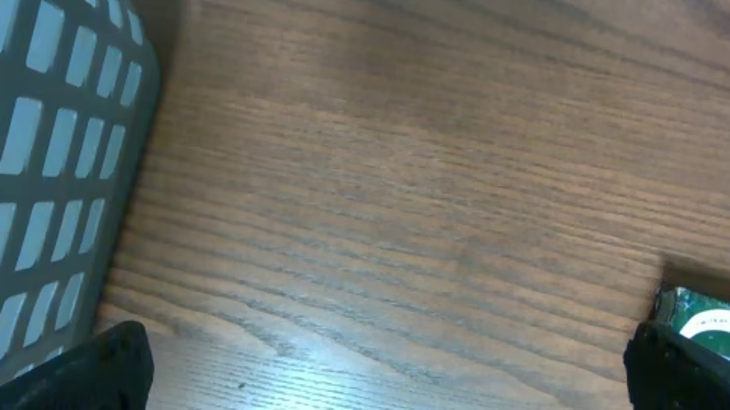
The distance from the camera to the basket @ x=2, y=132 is 15 cm.
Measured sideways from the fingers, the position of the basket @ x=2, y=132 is 12 cm left.
